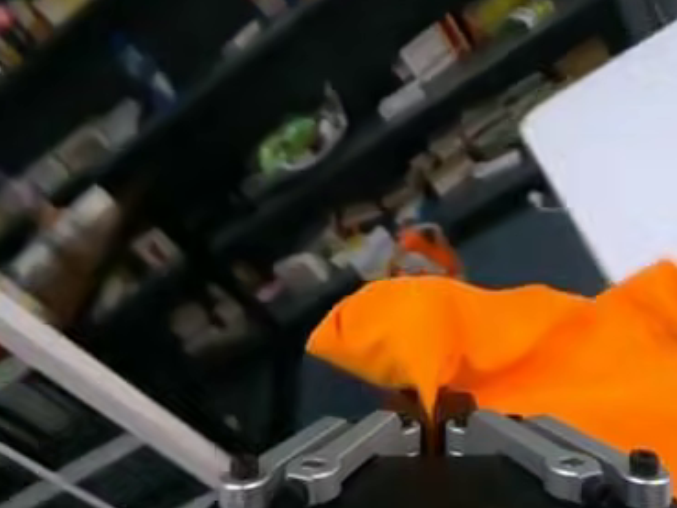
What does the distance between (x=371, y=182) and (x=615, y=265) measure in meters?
1.577

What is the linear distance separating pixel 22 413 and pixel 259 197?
3.485 feet

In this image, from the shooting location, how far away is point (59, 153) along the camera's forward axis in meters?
1.860

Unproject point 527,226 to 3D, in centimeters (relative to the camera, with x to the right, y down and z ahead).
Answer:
(50.2, -7.3, 155.8)

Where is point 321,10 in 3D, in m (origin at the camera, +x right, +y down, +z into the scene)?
(-0.043, -0.677, 1.684)

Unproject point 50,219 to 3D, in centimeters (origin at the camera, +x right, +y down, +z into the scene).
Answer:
(-74.3, -9.0, 163.7)

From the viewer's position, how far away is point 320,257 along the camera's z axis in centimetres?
195.1

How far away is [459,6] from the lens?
5.489 feet

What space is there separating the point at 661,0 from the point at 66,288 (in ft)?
5.177

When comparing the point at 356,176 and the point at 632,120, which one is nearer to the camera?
the point at 632,120

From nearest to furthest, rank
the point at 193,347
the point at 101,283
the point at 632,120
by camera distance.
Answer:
the point at 632,120 → the point at 101,283 → the point at 193,347

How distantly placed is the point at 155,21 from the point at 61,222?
0.603m

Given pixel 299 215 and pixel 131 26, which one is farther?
pixel 299 215

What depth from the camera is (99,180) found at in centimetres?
190.7

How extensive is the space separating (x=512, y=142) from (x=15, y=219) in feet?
4.901

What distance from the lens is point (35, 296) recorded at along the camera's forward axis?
137.6 centimetres

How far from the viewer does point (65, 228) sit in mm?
1612

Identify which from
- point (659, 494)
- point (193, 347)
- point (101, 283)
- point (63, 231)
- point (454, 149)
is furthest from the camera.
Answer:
point (193, 347)

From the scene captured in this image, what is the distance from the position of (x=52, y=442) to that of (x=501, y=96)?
6.071 ft

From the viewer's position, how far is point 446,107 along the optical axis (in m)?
1.809

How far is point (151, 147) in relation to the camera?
1.898m

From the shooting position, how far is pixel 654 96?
0.484 meters
